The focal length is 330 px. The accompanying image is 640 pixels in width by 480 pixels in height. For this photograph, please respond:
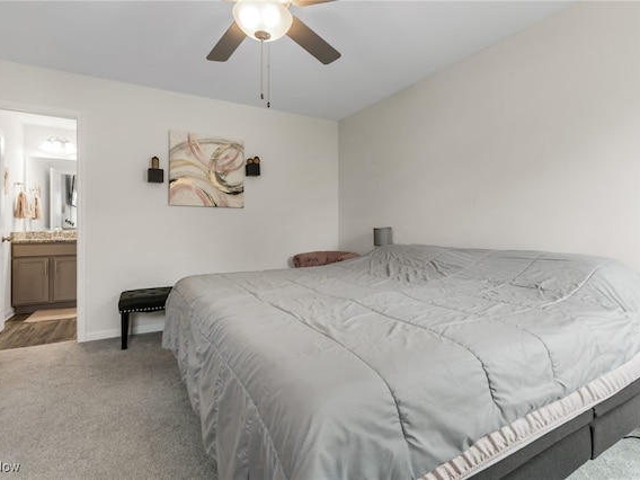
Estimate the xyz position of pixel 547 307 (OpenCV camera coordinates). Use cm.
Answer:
(107, 32, 155)

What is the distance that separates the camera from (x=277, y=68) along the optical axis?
299 centimetres

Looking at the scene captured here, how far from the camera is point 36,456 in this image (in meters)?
1.53

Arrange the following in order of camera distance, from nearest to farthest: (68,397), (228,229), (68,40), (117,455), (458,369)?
(458,369) → (117,455) → (68,397) → (68,40) → (228,229)

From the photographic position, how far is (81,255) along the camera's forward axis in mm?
3098

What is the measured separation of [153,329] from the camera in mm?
3445

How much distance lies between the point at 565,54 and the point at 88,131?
397 cm

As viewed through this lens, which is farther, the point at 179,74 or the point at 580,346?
the point at 179,74

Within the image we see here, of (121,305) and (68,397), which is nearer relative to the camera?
(68,397)

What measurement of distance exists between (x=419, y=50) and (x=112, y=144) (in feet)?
9.77

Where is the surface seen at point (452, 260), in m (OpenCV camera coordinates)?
(1.00, 0.16, 2.49)

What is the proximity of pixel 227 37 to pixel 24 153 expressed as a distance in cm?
435

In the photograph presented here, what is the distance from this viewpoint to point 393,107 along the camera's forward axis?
3575mm

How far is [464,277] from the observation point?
2274 mm

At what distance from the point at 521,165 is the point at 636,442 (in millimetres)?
1774

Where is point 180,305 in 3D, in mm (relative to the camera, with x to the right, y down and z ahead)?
(-918, 436, 2161)

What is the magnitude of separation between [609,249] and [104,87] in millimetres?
4316

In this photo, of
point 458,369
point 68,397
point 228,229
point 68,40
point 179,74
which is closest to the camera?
point 458,369

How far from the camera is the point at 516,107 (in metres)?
2.48

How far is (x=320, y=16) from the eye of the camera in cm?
225

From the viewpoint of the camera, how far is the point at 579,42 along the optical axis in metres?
2.14

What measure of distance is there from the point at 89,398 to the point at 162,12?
257 centimetres

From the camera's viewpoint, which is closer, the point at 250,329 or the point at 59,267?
the point at 250,329
